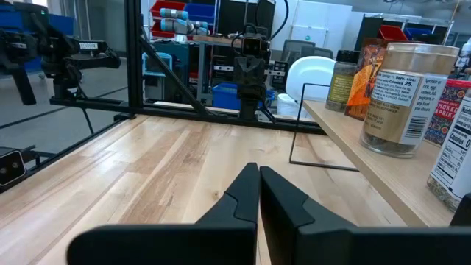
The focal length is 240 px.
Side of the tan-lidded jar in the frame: right.
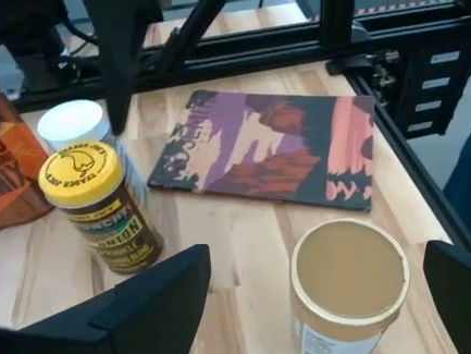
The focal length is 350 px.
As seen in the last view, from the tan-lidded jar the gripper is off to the left.
